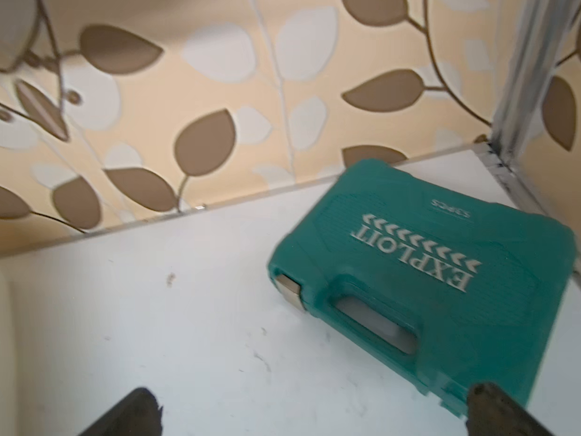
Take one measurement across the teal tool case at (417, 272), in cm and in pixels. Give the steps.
True size: about 18.5 cm
Edge pixels: (387, 366), (446, 188)
Size in the image = sqrt((446 - 387)^2 + (366 - 188)^2) = 188 px
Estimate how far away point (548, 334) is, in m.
0.240
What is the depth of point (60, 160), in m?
0.398
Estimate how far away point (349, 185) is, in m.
0.378
